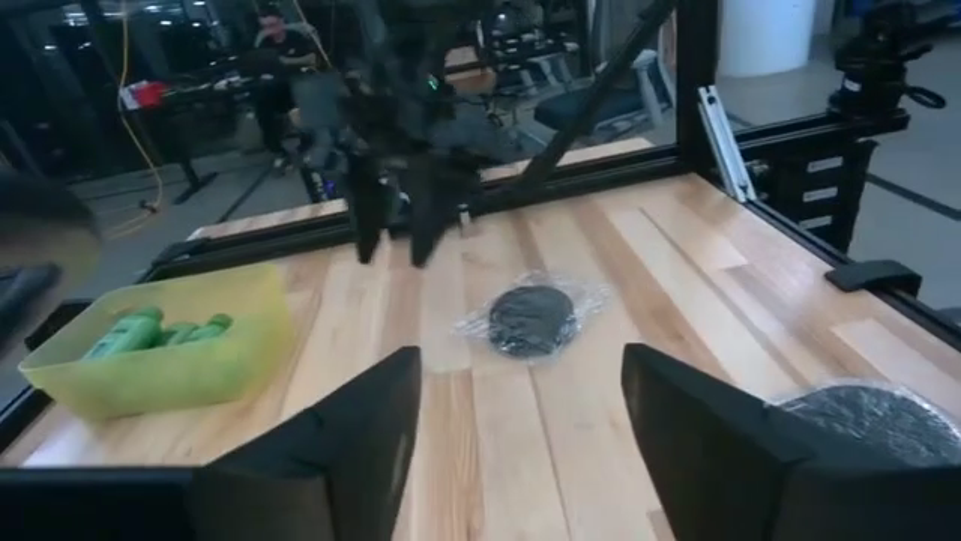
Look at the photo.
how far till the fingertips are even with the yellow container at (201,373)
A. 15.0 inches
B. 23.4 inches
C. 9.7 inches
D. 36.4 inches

C

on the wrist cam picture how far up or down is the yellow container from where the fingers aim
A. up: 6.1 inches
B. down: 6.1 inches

B

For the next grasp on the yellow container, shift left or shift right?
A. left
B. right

A

